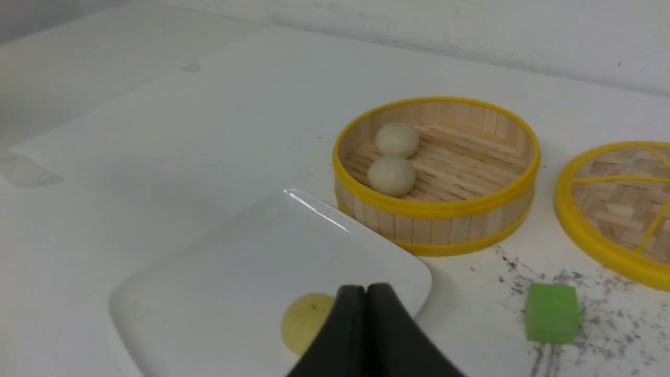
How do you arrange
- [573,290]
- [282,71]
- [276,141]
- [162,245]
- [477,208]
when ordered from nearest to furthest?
[573,290]
[477,208]
[162,245]
[276,141]
[282,71]

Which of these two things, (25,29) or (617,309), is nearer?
(617,309)

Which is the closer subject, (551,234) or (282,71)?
(551,234)

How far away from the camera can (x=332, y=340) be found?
0.09m

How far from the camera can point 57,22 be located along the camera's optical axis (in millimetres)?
1296

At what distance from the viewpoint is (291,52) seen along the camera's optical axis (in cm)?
94.0

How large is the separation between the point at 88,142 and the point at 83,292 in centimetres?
33.6

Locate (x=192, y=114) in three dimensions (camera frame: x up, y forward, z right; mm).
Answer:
(133, 768, -246)

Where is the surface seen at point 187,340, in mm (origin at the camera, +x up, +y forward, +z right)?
(-126, 417, -138)

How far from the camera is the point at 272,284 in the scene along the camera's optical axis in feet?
1.50

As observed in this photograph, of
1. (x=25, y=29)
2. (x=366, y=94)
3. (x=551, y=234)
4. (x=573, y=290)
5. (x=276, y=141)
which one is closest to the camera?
(x=573, y=290)

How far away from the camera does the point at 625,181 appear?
485mm

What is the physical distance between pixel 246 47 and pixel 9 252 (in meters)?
0.61

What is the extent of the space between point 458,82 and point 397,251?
41.0cm

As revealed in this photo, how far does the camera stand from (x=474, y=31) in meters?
0.80

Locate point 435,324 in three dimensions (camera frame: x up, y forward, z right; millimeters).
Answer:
(-110, 410, 77)

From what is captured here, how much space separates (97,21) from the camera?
124.8 cm

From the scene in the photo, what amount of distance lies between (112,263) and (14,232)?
0.16 meters

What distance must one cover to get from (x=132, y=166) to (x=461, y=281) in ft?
1.56

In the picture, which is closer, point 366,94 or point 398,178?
point 398,178

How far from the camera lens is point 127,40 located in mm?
1103

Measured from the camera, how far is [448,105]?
595mm

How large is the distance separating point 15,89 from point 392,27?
74.5 cm
